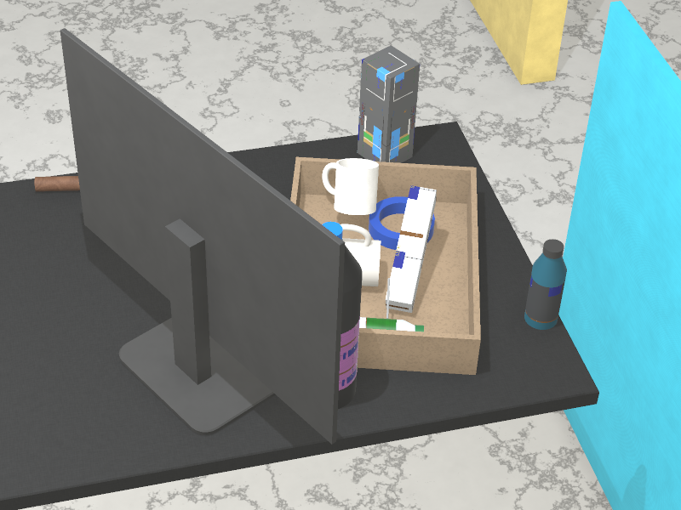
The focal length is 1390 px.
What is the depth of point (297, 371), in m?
1.824
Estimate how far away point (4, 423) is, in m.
1.972
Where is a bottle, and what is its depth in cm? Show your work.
Location: (546, 286)
Endpoints: (530, 281), (562, 287)
Apparent span = √((562 - 530)² + (287 - 281)²) = 33 px
Actual span ≈ 4.8 cm
Depth = focal length · actual span / apparent span = 1390 · 4.8 / 33 = 202.2 cm
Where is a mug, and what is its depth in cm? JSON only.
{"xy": [353, 185], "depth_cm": 224.1}
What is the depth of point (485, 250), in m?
2.274
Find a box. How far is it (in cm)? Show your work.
Location: (387, 106)
Endpoints: (384, 162), (391, 46)
Apparent span = √((391 - 384)² + (162 - 46)²) = 116 px
Actual span ≈ 19.8 cm
Depth = focal length · actual span / apparent span = 1390 · 19.8 / 116 = 237.3 cm
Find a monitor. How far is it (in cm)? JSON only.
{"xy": [207, 257], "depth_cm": 187.7}
